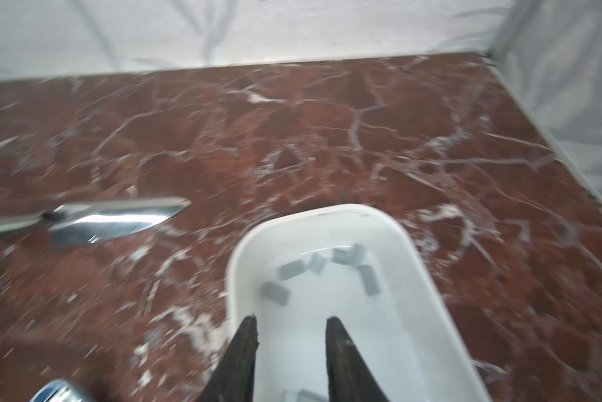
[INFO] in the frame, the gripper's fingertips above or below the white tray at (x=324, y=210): below
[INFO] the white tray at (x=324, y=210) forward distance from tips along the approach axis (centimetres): 14
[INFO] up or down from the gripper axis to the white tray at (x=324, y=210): down
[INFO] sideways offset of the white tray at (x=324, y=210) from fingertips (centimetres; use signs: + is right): 4
